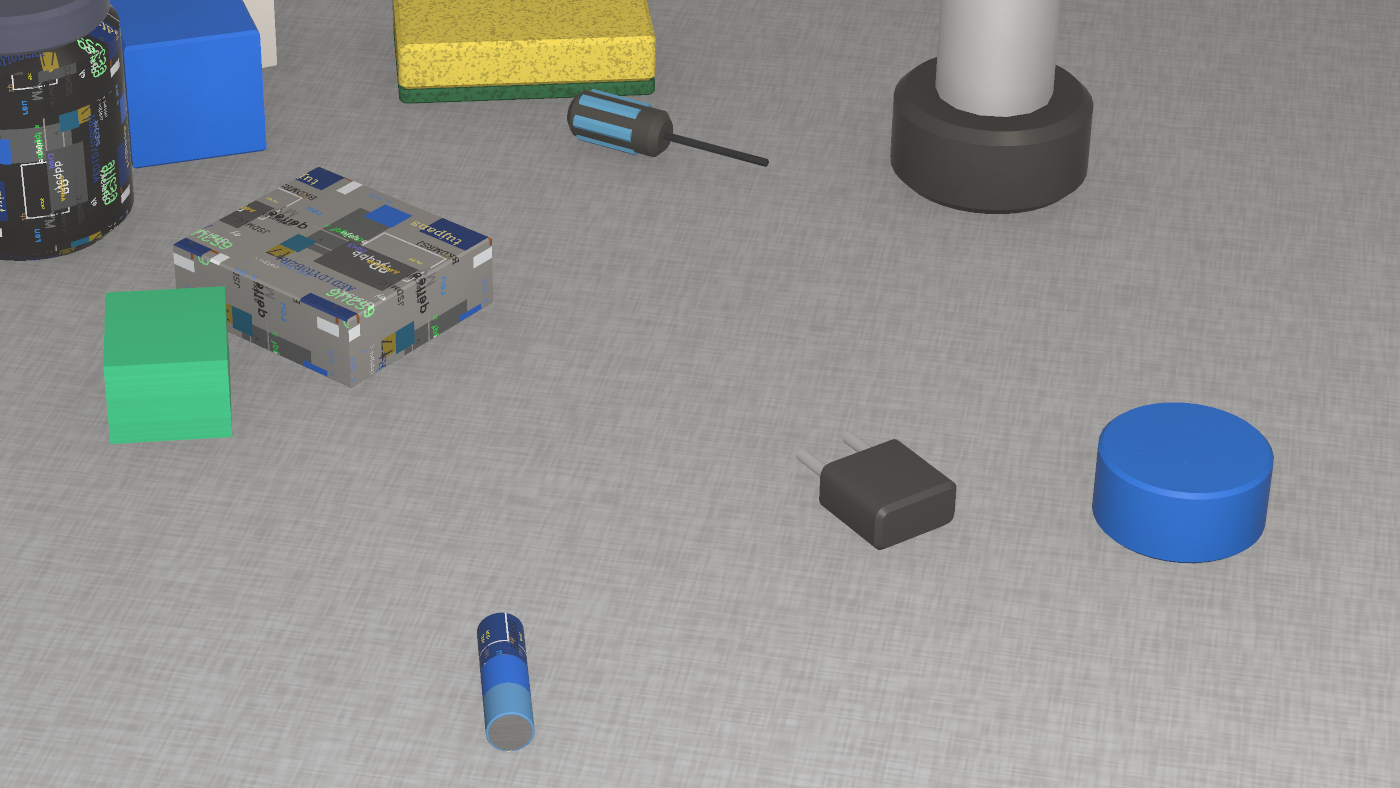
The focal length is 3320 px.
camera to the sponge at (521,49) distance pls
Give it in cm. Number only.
130.7
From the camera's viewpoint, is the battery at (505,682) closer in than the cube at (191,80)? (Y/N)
Y
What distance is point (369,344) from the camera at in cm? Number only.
113.5
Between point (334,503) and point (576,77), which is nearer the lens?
point (334,503)
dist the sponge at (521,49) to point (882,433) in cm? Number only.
27.4
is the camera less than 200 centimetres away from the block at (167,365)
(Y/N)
Y
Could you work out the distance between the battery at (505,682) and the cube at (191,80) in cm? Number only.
36.9
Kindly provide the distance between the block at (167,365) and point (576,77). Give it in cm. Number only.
28.3
